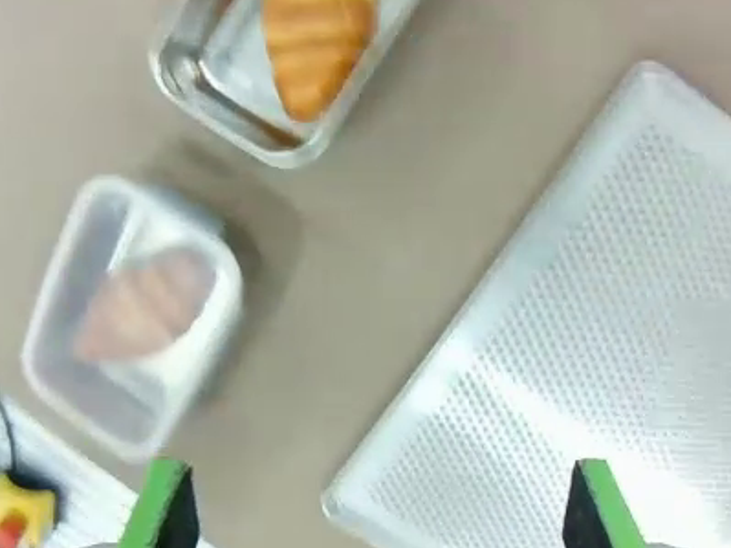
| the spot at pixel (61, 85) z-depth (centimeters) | 47 |
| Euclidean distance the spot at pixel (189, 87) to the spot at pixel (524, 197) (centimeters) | 24 |
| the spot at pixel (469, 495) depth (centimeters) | 48 |
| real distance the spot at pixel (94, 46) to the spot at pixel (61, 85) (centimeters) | 4 |
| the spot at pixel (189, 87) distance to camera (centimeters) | 43 |
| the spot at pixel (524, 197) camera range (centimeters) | 42 |
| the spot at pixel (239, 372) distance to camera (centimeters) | 50 |
